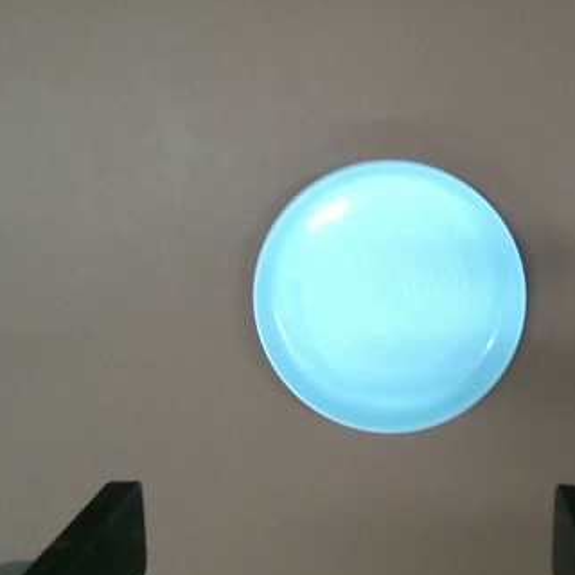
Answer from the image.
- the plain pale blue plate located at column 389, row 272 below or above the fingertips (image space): above
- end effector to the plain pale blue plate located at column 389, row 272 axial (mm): 327
